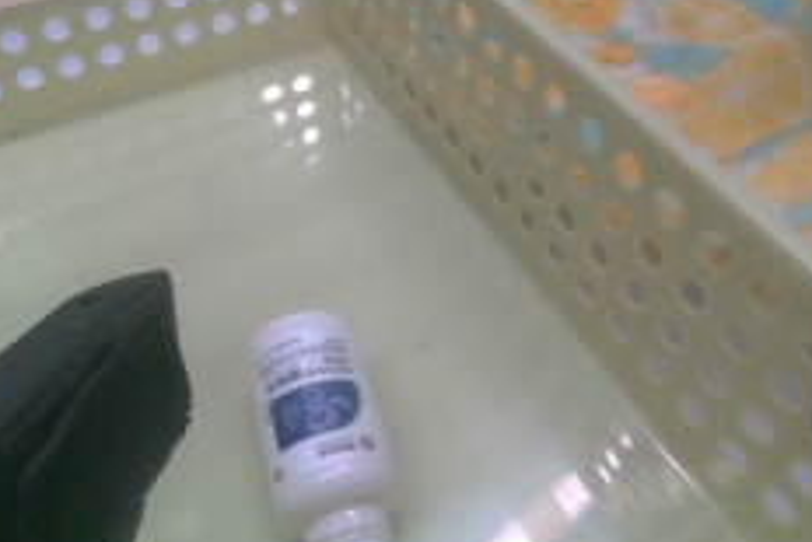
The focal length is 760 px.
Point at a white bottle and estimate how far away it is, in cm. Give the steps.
Location: (327, 456)
Edge pixels: (275, 501), (393, 481)
Size in the image = √((393 − 275)² + (501 − 481)²) = 120 px
Actual size ≈ 2.8 cm
Distance = focal length × actual size ÷ size in the image = 760 × 2.8 ÷ 120 = 17.7 cm
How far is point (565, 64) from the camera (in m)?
0.196
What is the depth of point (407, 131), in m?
0.290
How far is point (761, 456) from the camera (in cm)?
18.1
